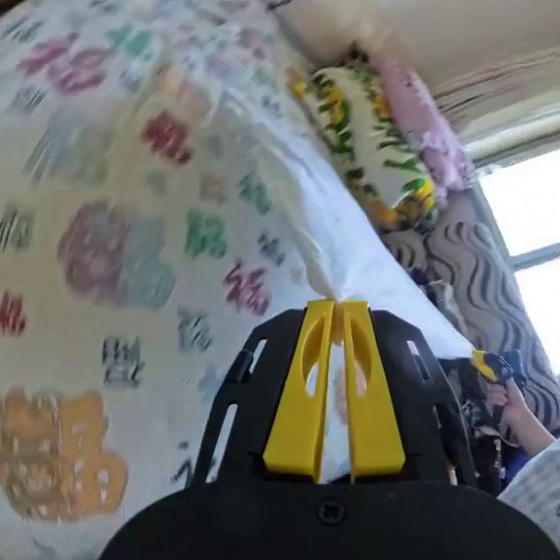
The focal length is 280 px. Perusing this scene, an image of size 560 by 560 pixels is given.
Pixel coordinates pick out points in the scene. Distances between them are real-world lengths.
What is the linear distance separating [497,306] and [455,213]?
530 millimetres

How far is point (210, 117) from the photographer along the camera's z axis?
0.581m

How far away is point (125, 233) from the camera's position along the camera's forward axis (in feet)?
1.216

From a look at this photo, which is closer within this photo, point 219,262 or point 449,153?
point 219,262

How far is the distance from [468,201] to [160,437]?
1462 millimetres

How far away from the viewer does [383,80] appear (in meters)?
1.116

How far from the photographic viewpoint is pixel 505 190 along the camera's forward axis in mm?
1207

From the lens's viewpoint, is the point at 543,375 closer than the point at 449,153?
Yes

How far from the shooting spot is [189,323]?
1.312 ft

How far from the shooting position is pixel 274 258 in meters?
0.583

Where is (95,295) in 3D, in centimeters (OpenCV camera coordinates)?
(-23.6, 1.6, 31.5)

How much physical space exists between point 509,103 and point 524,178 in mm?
461

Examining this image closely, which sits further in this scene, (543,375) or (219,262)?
(543,375)

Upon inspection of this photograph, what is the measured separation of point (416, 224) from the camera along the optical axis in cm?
118.6

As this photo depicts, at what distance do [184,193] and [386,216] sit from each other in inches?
34.38

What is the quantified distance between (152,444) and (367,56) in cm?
182.6

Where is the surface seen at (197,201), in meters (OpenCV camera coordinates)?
(-0.151, -0.140, 0.486)

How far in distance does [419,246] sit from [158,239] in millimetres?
1012

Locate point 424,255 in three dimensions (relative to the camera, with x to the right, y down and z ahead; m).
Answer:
(0.592, -0.107, 1.038)

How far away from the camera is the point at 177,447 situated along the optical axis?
318mm

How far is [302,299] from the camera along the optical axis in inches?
23.73

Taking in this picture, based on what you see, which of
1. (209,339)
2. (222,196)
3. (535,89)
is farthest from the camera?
(535,89)

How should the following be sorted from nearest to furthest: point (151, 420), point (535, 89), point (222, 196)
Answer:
1. point (151, 420)
2. point (222, 196)
3. point (535, 89)
